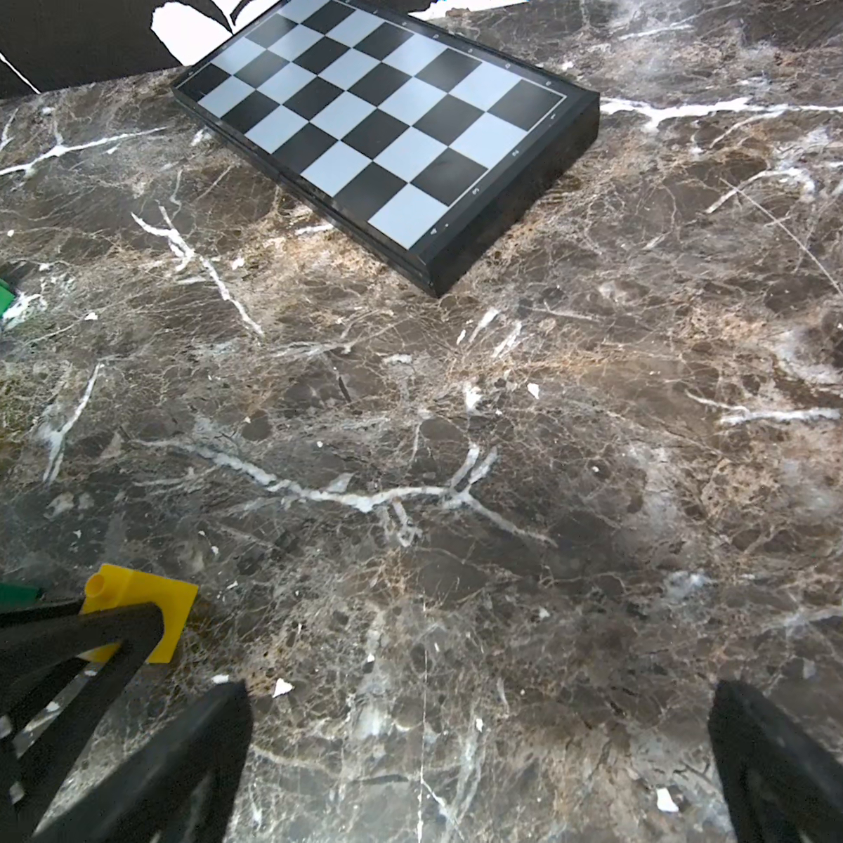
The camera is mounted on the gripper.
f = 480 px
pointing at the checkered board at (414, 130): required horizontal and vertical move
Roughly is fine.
left: 39mm; up: 111mm

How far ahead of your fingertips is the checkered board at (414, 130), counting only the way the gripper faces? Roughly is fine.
about 262mm

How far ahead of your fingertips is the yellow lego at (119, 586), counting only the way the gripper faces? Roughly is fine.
about 77mm

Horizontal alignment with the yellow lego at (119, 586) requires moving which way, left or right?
left

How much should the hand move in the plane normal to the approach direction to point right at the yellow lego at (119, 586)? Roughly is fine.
left: 140mm; down: 45mm

